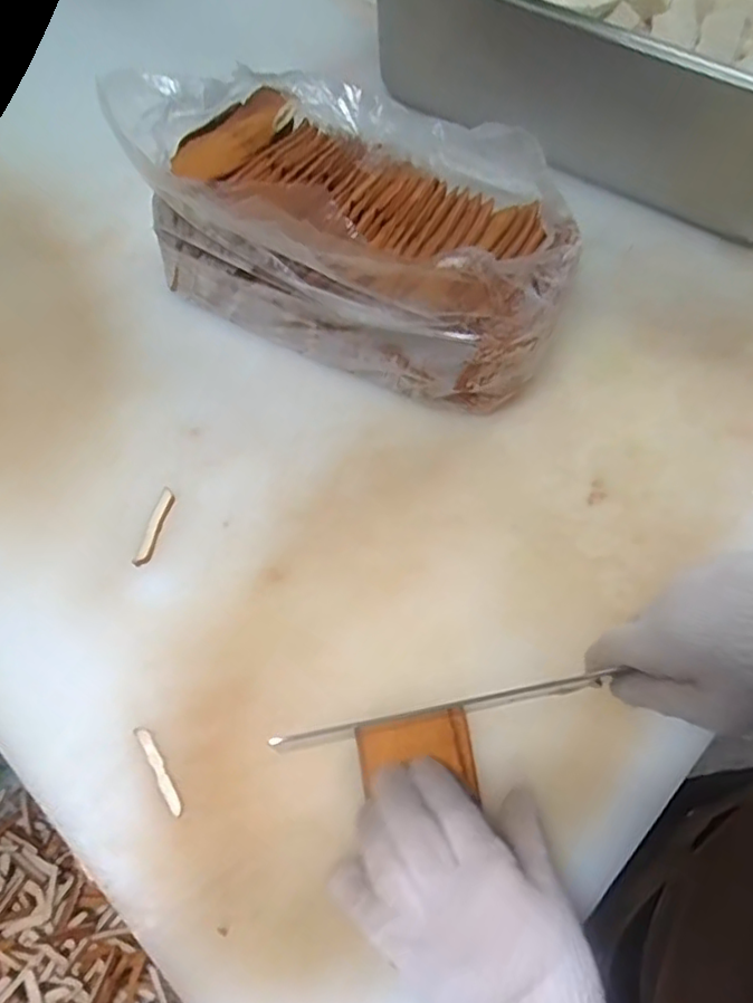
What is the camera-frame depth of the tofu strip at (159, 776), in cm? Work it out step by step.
Opposite edges: (140, 728), (180, 816)
Actual span parallel to the image plane ≈ 5.9 cm
Apparent span = √((180 − 140)² + (816 − 728)²) = 97 px
Focal length ≈ 660 px
Depth = focal length × actual span / apparent span = 660 × 5.9 / 97 = 40.1 cm
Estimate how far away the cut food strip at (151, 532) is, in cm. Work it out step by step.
Opposite edges: (170, 490), (138, 567)
Actual span parallel to the image plane ≈ 6.1 cm
Apparent span = √((170 − 138)² + (567 − 490)²) = 83 px
Depth = focal length × actual span / apparent span = 660 × 6.1 / 83 = 48.5 cm
